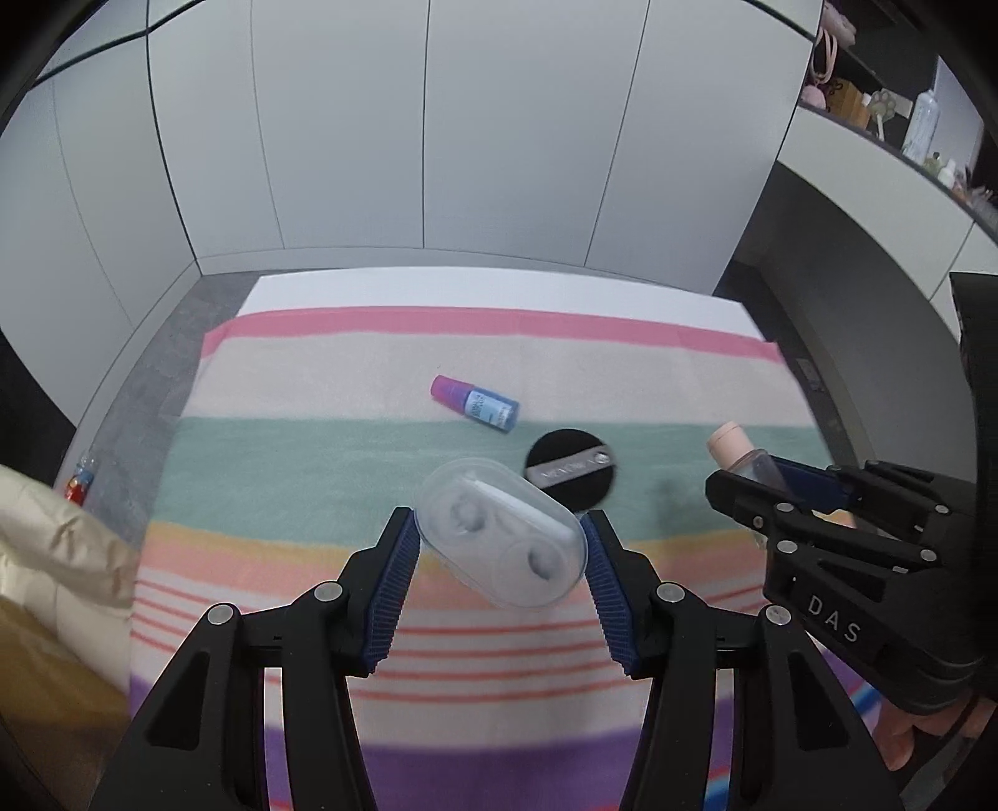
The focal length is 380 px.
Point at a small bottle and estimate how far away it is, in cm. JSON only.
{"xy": [486, 407], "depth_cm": 23.3}
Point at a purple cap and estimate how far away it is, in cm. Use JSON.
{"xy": [452, 392], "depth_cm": 23.9}
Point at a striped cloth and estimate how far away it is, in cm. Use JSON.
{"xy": [313, 426], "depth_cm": 23.0}
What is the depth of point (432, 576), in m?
0.19
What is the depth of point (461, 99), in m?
0.65
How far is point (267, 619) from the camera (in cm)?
6.6
